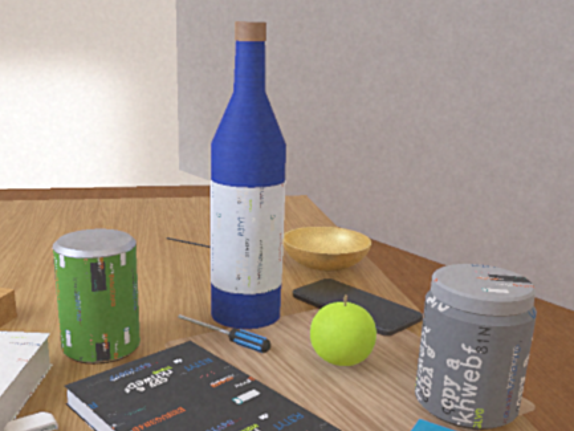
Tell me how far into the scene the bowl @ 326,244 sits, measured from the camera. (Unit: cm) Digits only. 89.1
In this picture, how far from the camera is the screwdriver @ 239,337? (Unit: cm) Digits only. 60.8
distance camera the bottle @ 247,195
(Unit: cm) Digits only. 61.1
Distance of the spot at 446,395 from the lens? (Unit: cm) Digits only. 49.1
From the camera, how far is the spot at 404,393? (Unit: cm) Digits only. 54.3
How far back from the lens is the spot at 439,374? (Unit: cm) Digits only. 49.3
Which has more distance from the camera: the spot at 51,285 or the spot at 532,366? spot at 532,366
